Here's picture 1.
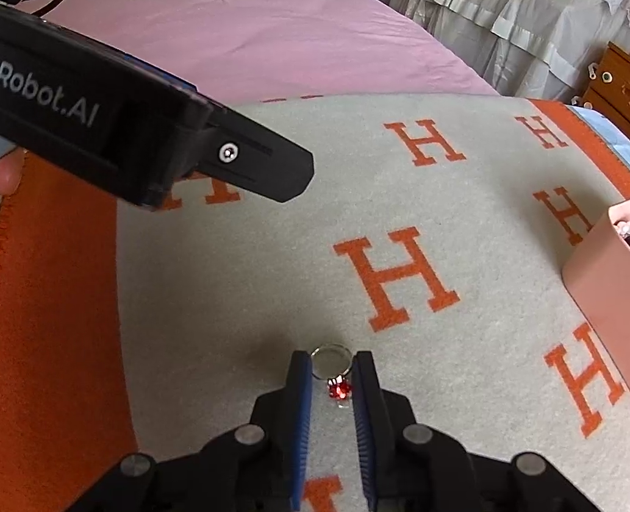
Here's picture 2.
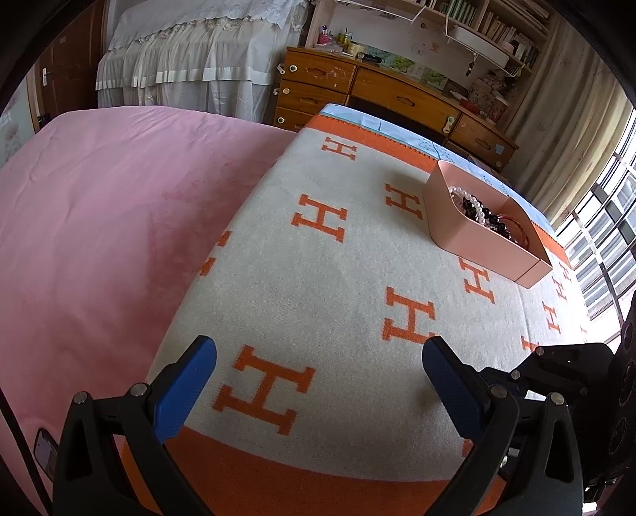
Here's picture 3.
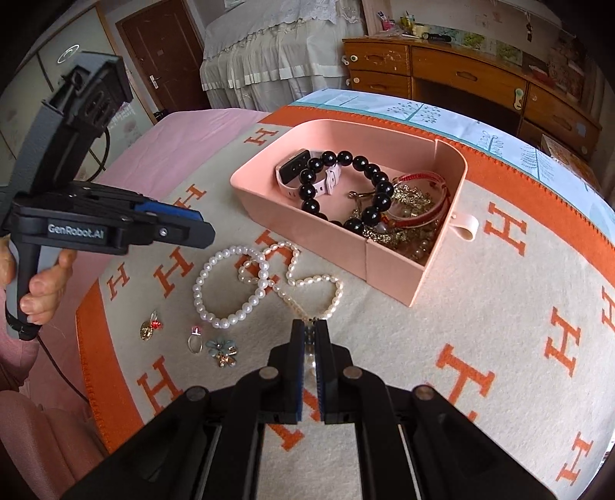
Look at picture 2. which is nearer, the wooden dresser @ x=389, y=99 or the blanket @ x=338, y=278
The blanket is in front.
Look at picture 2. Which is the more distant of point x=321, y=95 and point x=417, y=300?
Point x=321, y=95 is further.
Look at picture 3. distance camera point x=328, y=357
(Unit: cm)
8.9 centimeters or so.
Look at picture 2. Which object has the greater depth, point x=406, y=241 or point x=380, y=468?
Point x=406, y=241 is further.
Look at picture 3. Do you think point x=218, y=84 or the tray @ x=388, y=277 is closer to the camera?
Should be the tray @ x=388, y=277.
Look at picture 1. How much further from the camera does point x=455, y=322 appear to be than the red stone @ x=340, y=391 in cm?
by 2.6 centimeters
